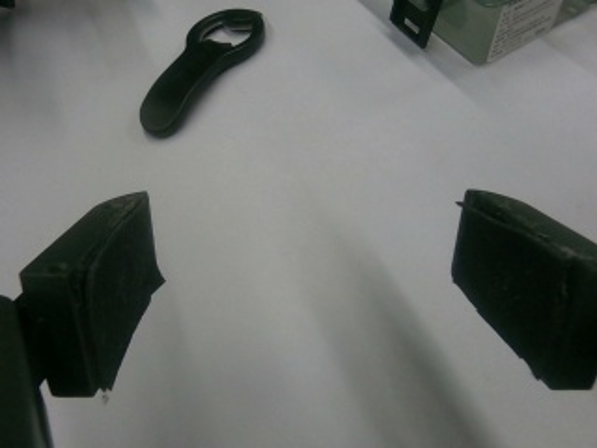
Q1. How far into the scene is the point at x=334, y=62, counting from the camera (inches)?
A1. 8.3 inches.

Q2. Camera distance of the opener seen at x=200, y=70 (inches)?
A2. 8.3 inches.

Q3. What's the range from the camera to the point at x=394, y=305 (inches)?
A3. 5.7 inches.

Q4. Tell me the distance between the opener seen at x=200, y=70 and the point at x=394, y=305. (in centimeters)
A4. 15.4 centimeters.

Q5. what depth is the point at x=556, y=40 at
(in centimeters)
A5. 19.4 centimeters.

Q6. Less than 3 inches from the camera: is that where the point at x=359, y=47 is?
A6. No.

